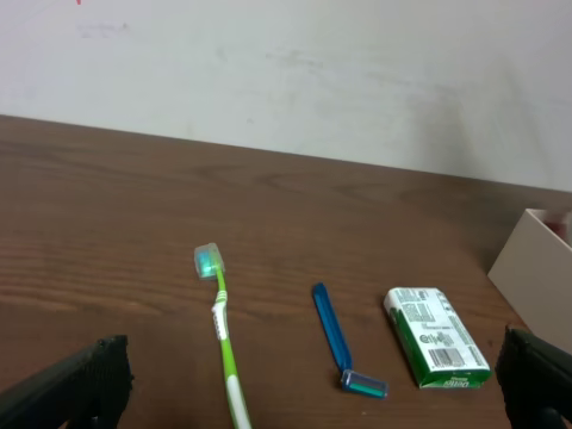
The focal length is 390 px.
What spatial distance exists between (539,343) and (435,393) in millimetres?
238

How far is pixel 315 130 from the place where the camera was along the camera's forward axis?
0.602m

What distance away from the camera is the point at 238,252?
15.35 inches

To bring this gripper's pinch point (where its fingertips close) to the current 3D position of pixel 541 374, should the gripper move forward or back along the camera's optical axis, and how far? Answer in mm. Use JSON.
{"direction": "back", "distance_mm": 20}

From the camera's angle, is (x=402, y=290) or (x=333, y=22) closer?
(x=402, y=290)

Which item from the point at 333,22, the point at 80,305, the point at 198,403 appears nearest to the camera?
the point at 198,403

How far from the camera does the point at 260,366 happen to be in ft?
0.926

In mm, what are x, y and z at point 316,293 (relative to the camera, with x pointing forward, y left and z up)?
(348, -28, -71)

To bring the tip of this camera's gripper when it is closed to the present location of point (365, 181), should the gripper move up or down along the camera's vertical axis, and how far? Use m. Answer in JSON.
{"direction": "up", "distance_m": 0.084}

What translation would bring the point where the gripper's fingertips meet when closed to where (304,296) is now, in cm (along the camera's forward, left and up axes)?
(25.8, -1.3, -4.1)

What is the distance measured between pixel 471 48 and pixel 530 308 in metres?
0.380

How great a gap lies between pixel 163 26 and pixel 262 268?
0.350 m

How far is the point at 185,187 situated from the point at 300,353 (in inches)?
10.38

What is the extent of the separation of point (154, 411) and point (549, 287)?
342mm

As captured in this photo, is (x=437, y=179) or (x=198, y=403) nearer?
(x=198, y=403)

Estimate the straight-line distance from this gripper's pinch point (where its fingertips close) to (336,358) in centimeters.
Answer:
21.4

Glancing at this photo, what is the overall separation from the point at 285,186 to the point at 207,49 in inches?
8.32

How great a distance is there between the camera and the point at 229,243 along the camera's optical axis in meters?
0.399

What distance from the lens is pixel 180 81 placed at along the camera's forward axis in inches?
21.53

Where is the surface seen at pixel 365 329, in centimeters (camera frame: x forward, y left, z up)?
(33.0, -6.8, -9.9)

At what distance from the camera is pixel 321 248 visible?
0.420 m

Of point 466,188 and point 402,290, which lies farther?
point 466,188

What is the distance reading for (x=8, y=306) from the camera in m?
0.291

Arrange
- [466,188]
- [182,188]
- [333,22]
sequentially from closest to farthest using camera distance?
[182,188]
[333,22]
[466,188]

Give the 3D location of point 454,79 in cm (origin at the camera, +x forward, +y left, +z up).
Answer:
(56.9, -25.5, 20.4)

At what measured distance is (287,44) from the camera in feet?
1.732

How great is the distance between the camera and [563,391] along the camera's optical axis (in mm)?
69
